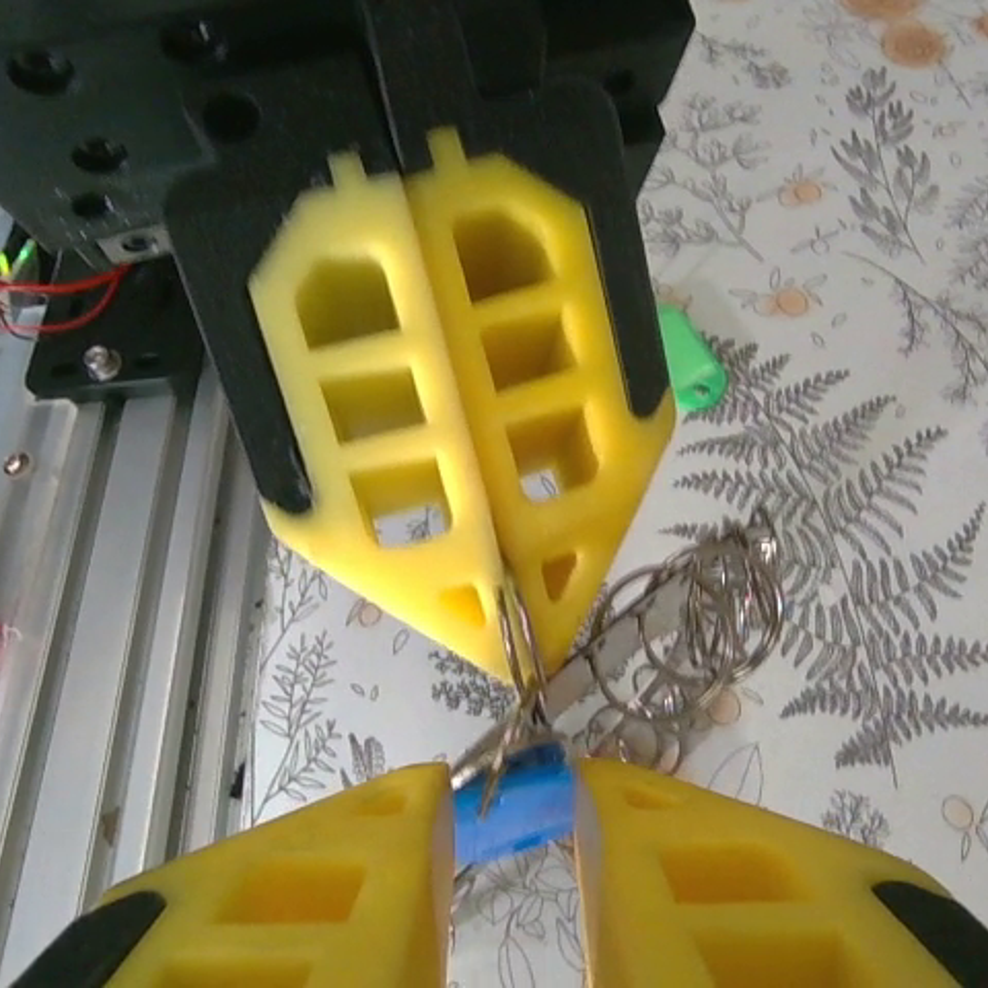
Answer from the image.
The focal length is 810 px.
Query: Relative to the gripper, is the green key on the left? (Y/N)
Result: N
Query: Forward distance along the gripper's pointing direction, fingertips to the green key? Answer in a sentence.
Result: The remaining forward travel before the fingers are even with the green key is 0.207 m.
